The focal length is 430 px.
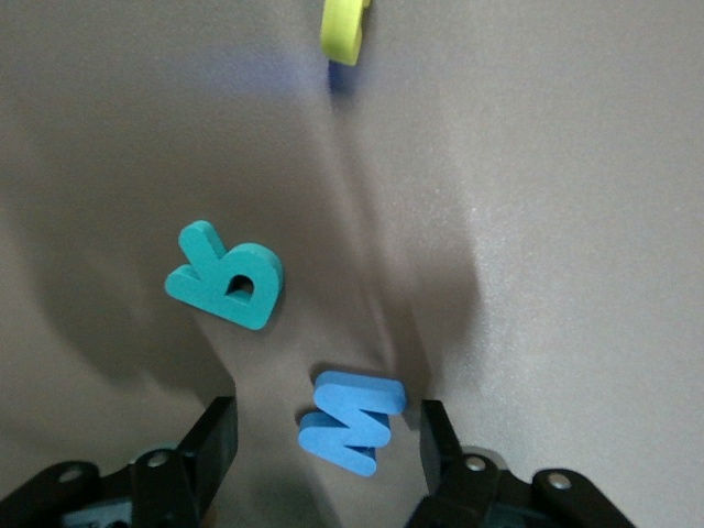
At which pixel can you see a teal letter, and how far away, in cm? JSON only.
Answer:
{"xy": [228, 276], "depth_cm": 13.2}

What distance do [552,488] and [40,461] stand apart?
18.6 centimetres

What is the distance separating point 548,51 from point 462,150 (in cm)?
3.4

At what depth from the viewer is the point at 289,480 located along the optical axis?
16.8 cm

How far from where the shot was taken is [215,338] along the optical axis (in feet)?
0.482

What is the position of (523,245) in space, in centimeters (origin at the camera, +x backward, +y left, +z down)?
(-13.3, -5.2, -0.7)

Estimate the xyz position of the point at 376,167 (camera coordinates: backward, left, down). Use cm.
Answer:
(-12.6, -0.6, -3.0)

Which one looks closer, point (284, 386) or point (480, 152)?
point (480, 152)

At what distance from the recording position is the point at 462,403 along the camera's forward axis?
15.3 cm

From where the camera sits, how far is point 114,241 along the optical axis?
0.447ft

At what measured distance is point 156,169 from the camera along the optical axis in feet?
0.421

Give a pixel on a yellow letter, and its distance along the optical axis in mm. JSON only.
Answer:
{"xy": [342, 29], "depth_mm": 96}

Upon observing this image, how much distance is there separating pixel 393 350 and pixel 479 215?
0.053 meters

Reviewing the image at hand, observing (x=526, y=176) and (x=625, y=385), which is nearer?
(x=526, y=176)

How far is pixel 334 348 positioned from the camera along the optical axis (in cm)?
14.7

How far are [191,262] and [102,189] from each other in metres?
0.036

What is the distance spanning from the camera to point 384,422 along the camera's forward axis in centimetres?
15.0

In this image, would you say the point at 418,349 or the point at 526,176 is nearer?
the point at 526,176

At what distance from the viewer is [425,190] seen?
12.8 cm
